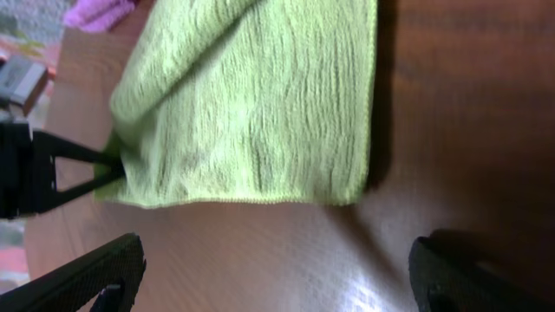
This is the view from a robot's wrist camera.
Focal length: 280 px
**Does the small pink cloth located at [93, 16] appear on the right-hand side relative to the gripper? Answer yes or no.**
No.

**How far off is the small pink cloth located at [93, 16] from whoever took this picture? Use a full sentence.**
The estimated depth of the small pink cloth located at [93, 16] from the camera is 35.1 centimetres.

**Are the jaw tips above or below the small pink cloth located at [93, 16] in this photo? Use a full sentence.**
The jaw tips appear below the small pink cloth located at [93, 16] in the photo.

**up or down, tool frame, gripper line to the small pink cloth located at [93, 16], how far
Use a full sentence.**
On the wrist cam picture, the small pink cloth located at [93, 16] is away from where the fingers aim, vertically, by 8.5 centimetres up.

